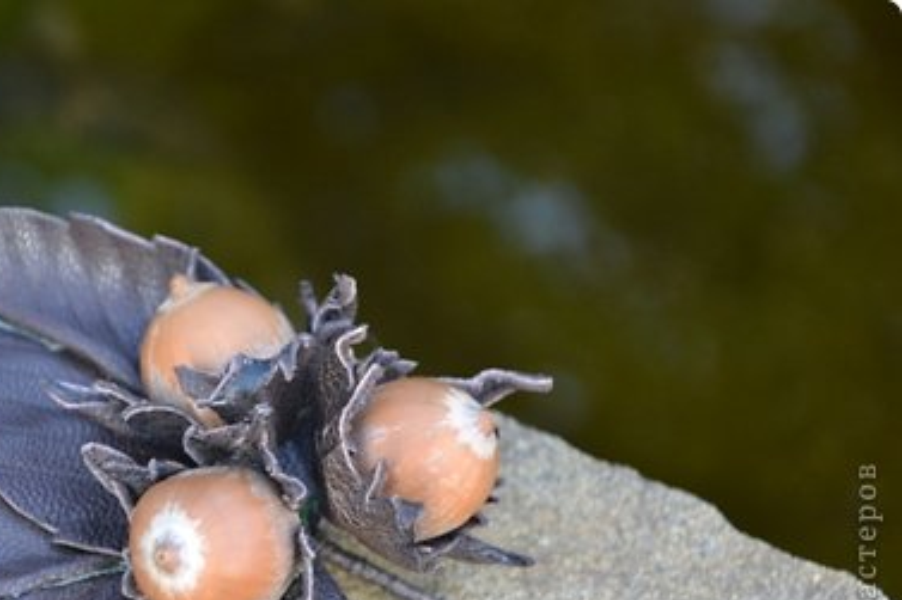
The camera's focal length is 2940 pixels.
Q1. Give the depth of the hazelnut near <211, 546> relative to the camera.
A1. 30.4 centimetres

